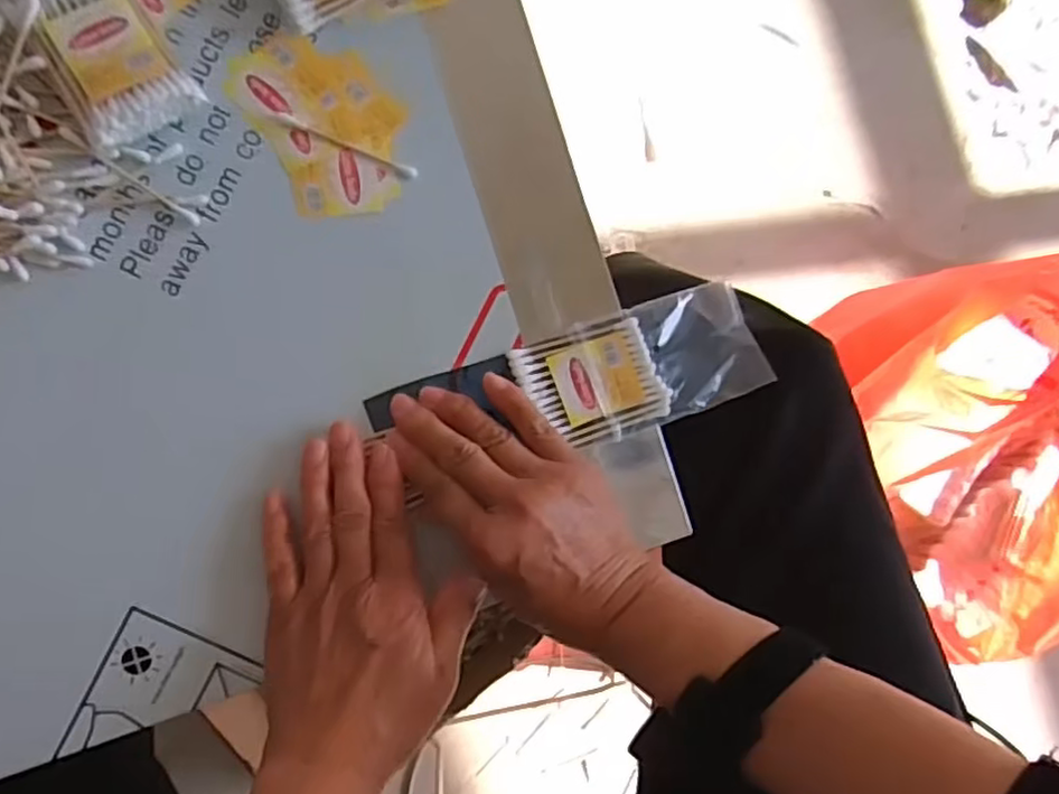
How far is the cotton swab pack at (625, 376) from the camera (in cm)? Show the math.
Edges: (537, 410), (751, 331)
Physical span ≈ 12.5 cm
Span in the image = √((751 - 537)² + (410 - 331)²) = 228 px
Focal length ≈ 730 px
Distance from the camera = focal length · physical span / span in the image = 730 · 12.5 / 228 = 40.0 cm
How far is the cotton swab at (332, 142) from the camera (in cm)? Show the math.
Edges: (261, 112), (415, 178)
Physical span ≈ 8.6 cm
Span in the image = √((415 - 261)² + (178 - 112)²) = 168 px
Distance from the camera = focal length · physical span / span in the image = 730 · 8.6 / 168 = 37.4 cm
